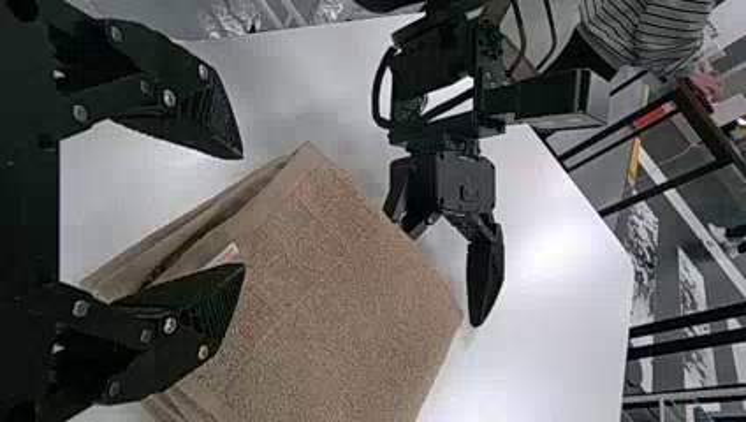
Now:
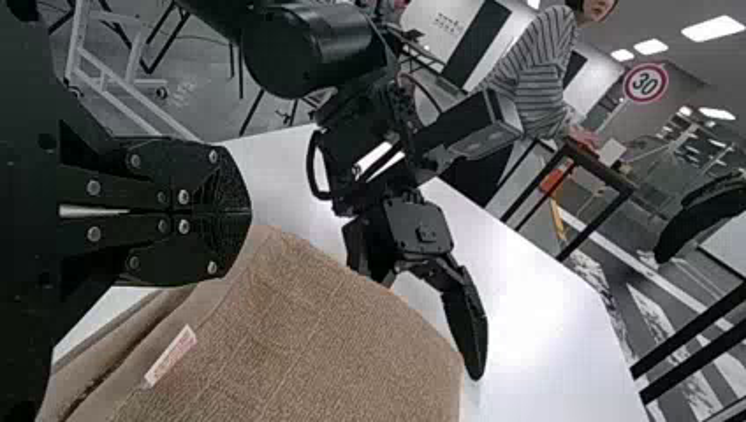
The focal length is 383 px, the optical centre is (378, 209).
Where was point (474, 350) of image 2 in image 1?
[481, 302]
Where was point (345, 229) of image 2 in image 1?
[394, 165]
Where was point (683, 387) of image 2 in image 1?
[686, 355]
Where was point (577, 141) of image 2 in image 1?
[695, 87]
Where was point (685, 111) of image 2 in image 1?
out of view
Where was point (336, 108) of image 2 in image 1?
[418, 33]
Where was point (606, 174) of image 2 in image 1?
[708, 134]
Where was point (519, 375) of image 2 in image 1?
[517, 330]
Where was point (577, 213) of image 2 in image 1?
[661, 164]
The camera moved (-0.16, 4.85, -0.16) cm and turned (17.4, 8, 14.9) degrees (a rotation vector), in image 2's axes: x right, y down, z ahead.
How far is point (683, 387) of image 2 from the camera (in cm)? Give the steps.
Same point in image 1: (686, 355)
Lens distortion: small
Without the rotation = (686, 355) rotated by (-17.4, -8, -14.9) degrees = (682, 396)
Disparity in y = 396 - 387 = 9 px, too small to triangulate
Estimated depth ≈ 261.4 cm
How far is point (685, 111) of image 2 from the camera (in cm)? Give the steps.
Same point in image 1: out of view, so can't triangulate
Estimated depth ≈ 553.0 cm
